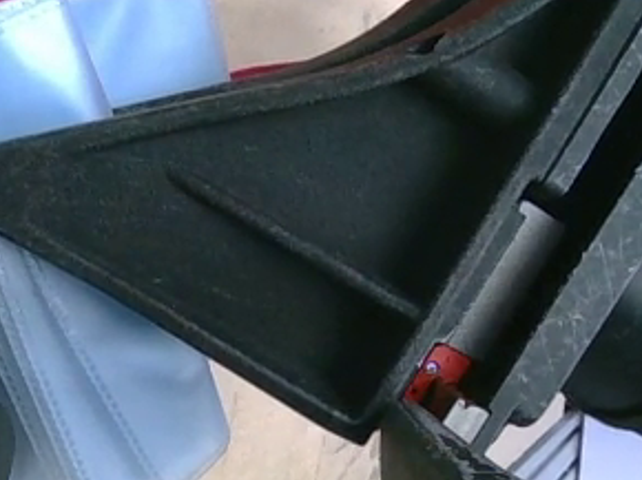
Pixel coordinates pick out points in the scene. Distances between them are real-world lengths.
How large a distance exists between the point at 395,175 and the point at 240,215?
0.027 metres

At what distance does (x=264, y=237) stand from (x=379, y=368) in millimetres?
29

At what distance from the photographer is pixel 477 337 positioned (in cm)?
15.3

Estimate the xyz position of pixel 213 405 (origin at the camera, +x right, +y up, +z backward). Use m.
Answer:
(-0.023, -0.035, -0.178)

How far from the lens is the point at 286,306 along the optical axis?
149 mm

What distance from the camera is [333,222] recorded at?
0.148m

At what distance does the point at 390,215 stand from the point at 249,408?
0.441 feet

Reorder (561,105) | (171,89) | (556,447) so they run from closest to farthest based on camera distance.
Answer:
(561,105)
(171,89)
(556,447)

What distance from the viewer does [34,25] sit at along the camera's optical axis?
153 mm

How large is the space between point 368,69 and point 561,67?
0.031 metres

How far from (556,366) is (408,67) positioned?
0.182 feet

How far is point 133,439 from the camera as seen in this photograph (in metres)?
0.162

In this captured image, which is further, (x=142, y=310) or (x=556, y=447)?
(x=556, y=447)

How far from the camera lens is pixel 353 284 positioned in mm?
146

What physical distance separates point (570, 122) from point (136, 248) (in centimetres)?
7.4

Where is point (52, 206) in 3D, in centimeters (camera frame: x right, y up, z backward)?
(-4.5, 0.6, -14.2)

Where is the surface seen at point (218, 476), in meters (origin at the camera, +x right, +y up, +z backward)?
(-0.031, -0.071, -0.253)

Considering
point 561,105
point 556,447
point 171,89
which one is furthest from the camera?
point 556,447

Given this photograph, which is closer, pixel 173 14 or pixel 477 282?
pixel 477 282

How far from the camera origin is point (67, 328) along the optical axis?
0.496 feet

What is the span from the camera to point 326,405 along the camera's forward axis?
14.4 centimetres

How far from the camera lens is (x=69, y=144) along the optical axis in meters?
0.141

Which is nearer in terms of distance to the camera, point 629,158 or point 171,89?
point 629,158
